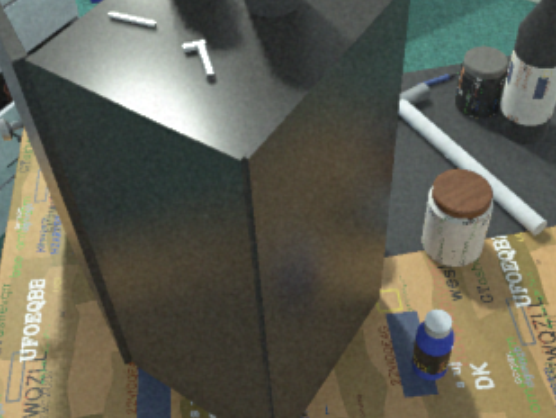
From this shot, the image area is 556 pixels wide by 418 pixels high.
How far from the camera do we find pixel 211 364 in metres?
0.82

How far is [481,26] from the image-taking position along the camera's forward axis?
9.160 feet

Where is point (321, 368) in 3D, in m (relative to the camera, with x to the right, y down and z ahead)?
(0.050, 0.184, 0.917)

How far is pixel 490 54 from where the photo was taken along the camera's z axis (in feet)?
3.87

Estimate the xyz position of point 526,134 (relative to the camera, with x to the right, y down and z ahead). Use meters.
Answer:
(0.375, -0.114, 1.175)

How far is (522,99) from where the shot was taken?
112.9 centimetres

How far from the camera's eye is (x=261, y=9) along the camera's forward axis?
2.025 feet

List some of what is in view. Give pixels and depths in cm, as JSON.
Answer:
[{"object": "bottle", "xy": [432, 345], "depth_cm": 89.7}, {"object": "hammer", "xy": [465, 159], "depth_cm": 114.3}, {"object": "jar", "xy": [481, 81], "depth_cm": 116.8}]

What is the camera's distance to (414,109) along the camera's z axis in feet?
3.99

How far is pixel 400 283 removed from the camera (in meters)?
1.04

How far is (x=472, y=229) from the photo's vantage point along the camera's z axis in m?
0.99
